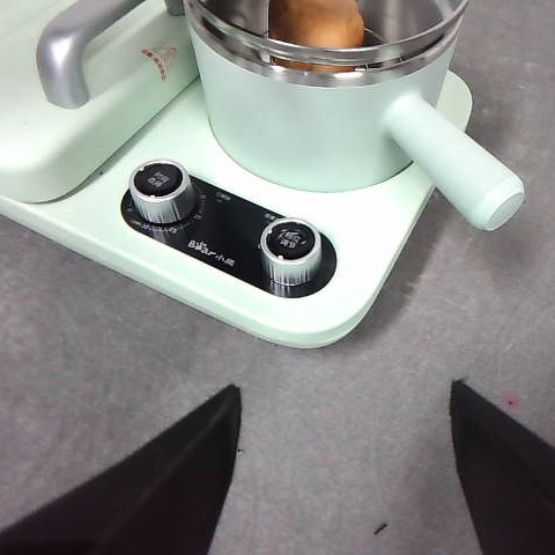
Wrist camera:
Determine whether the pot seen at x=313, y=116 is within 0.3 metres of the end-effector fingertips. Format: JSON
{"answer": true}

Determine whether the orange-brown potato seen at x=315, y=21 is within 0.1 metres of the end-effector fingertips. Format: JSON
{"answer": false}

